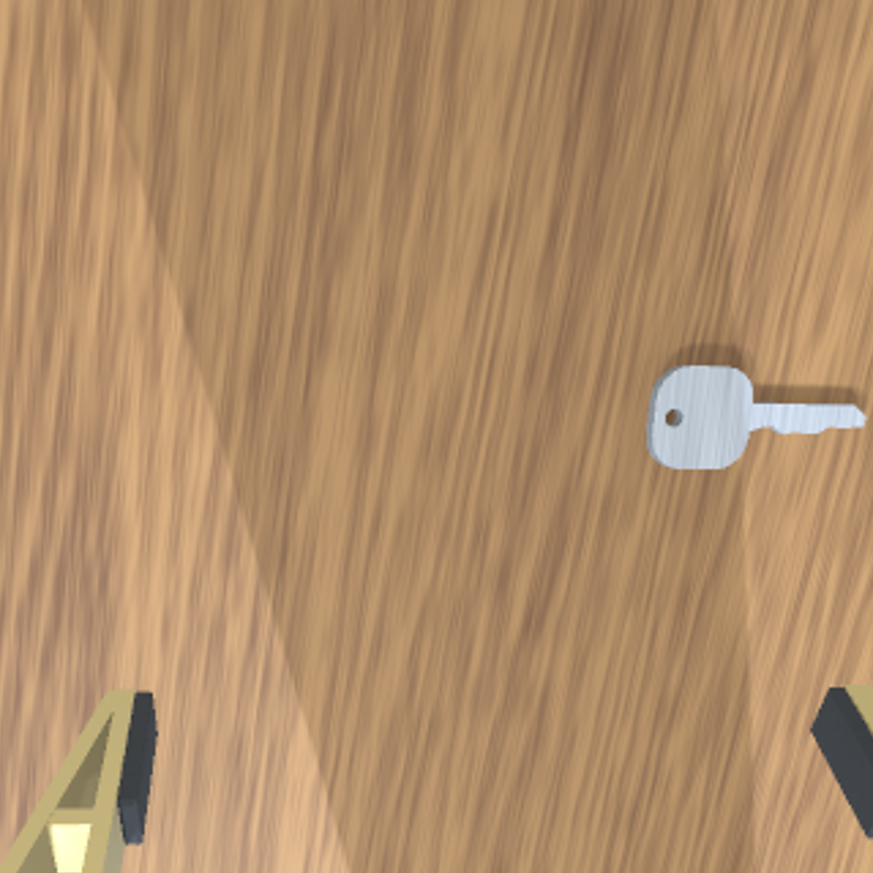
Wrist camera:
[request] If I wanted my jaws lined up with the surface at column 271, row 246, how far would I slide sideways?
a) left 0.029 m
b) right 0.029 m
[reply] a
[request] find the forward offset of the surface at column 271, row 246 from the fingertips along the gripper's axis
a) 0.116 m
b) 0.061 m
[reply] a
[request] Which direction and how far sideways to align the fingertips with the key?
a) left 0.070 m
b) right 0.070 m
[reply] b
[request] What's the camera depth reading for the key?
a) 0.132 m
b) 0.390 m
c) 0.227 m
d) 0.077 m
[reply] c
